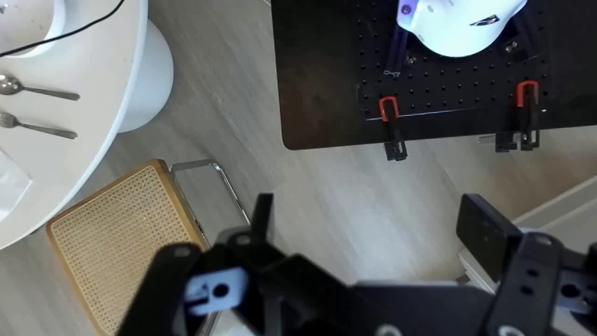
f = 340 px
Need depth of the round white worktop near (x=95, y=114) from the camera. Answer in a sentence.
I'd estimate 61.1 cm.
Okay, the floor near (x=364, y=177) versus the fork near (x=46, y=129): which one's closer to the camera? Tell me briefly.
Closer: the fork
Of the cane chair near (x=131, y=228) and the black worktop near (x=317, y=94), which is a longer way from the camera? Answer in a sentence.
It's the cane chair.
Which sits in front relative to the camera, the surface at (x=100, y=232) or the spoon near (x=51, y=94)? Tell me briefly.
The spoon near (x=51, y=94), it seems.
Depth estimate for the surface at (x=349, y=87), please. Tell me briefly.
Around 59.4 cm.
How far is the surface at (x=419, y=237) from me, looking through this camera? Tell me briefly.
Approximately 132.6 cm.
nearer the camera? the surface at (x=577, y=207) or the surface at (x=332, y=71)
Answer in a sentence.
The surface at (x=332, y=71) sits closer.
